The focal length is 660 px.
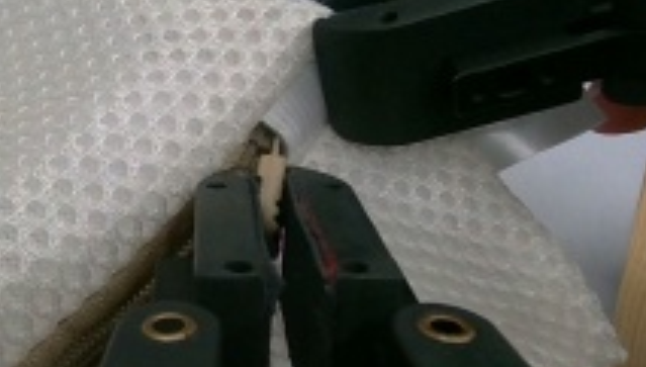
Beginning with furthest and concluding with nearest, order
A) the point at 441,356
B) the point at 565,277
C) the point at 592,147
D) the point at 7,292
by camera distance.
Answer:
the point at 592,147, the point at 565,277, the point at 7,292, the point at 441,356

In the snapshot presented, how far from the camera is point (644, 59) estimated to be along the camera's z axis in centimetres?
10.2

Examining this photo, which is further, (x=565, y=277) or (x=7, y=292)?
(x=565, y=277)

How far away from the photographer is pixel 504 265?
0.134 meters

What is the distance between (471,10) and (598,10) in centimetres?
1.8

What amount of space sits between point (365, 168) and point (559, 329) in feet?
0.163

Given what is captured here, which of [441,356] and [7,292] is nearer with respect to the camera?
[441,356]

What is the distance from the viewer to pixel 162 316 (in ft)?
0.205

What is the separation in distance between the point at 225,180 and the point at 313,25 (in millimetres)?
35

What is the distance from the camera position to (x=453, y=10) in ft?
0.330

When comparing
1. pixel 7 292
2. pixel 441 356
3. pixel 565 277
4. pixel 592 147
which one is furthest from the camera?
pixel 592 147

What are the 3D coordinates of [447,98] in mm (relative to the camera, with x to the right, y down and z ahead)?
(19, -13, 109)

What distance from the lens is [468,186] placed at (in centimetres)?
13.2

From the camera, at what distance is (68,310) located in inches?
3.70

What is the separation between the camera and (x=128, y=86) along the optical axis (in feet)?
0.372

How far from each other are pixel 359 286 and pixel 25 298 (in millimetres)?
53

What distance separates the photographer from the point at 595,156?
28.6 centimetres

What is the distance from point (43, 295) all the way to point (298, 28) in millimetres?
63

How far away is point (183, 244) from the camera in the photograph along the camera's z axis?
0.339 ft

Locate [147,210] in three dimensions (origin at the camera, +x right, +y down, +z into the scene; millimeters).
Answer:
(-27, 4, 99)

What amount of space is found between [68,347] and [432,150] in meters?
0.075

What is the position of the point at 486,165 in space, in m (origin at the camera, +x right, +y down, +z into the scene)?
(0.030, -0.003, 0.134)

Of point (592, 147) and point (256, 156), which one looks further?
point (592, 147)
